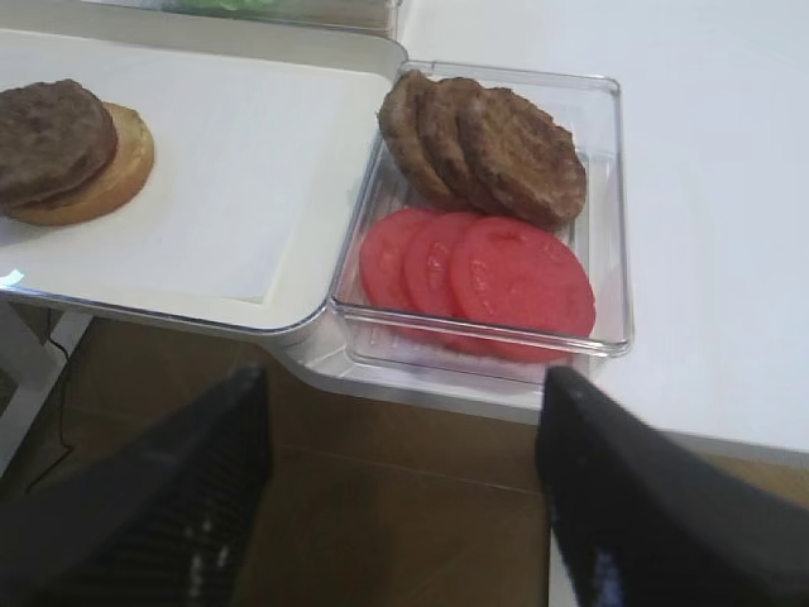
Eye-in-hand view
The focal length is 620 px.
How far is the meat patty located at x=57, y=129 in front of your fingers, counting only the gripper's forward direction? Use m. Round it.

0.25 m

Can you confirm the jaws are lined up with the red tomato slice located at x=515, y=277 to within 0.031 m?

no

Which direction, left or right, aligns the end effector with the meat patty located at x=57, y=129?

left

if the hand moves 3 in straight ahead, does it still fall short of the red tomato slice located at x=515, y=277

yes

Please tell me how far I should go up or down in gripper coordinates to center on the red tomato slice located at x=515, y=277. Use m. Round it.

down: 0.04 m

